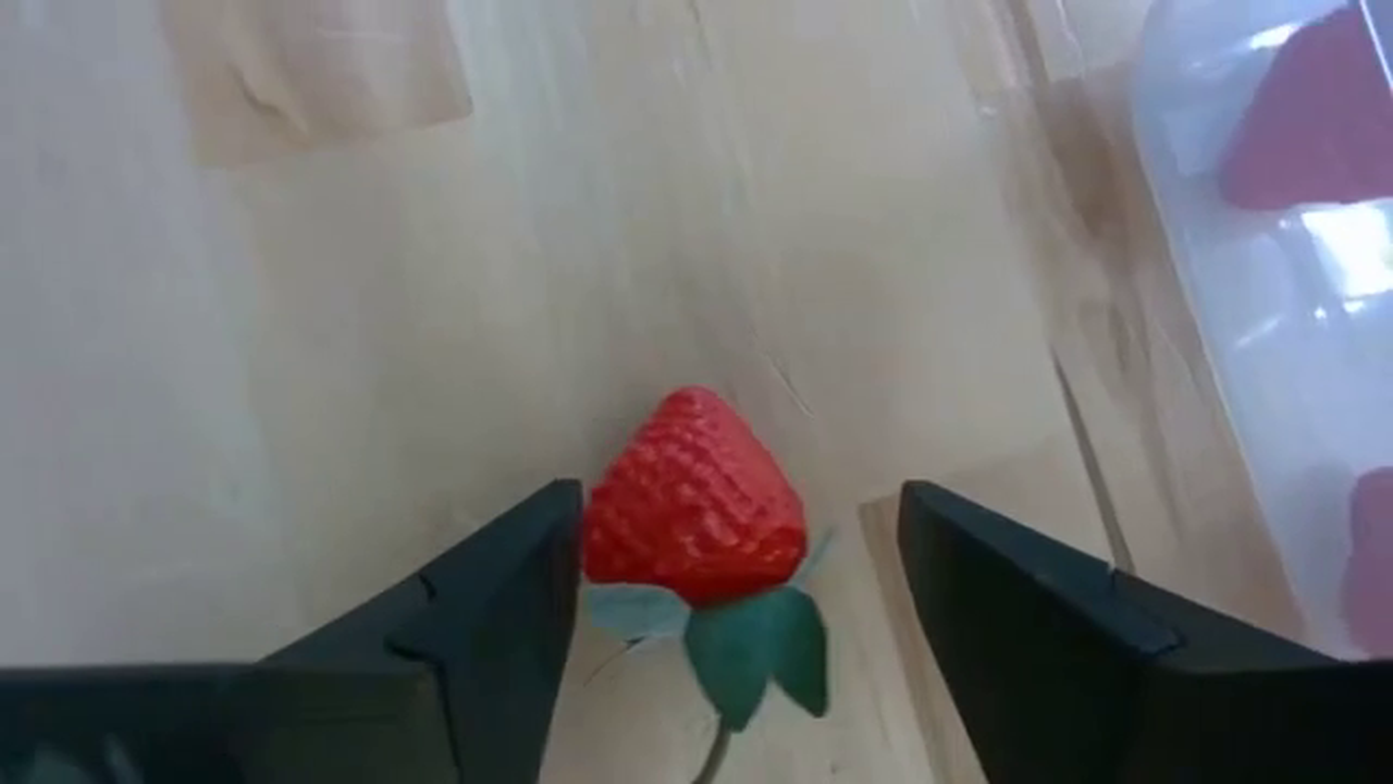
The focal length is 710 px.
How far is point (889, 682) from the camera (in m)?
0.12
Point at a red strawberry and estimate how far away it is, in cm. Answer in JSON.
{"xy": [693, 523], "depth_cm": 9.8}
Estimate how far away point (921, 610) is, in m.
0.10
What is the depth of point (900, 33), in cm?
13.4
